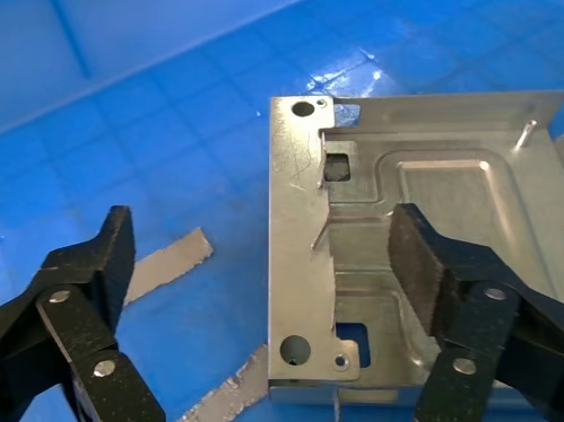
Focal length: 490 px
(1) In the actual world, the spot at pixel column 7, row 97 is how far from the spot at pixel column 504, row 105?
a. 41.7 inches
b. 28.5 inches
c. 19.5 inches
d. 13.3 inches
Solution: d
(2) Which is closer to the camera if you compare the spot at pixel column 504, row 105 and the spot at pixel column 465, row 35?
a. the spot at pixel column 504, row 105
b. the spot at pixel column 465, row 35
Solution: a
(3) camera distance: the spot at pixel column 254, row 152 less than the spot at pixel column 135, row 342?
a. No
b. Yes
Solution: a
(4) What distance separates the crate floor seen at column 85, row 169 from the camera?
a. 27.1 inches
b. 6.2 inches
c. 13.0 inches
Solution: c
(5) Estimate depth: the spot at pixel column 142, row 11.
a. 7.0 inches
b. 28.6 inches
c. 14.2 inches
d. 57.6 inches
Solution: c
